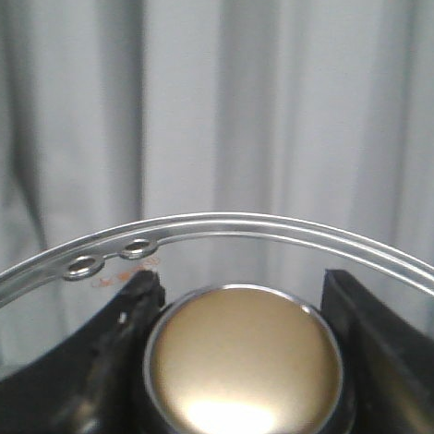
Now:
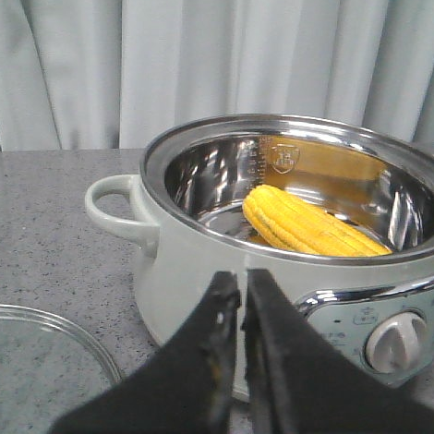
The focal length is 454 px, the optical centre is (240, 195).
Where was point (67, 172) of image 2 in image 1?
hidden
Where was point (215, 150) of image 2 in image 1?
out of view
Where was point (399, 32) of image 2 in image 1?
out of view
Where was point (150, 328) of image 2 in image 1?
out of view
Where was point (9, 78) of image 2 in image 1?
hidden
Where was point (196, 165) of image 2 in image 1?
out of view
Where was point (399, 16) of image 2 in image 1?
out of view
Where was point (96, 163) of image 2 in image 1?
hidden
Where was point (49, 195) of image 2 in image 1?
out of view
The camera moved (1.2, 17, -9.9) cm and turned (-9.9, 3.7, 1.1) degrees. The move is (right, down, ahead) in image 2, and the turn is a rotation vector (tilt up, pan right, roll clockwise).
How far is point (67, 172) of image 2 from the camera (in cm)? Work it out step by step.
Same point in image 1: hidden, so can't triangulate
Depth: about 61.4 cm
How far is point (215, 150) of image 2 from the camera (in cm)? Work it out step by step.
Same point in image 1: out of view, so can't triangulate
Depth: about 41.6 cm
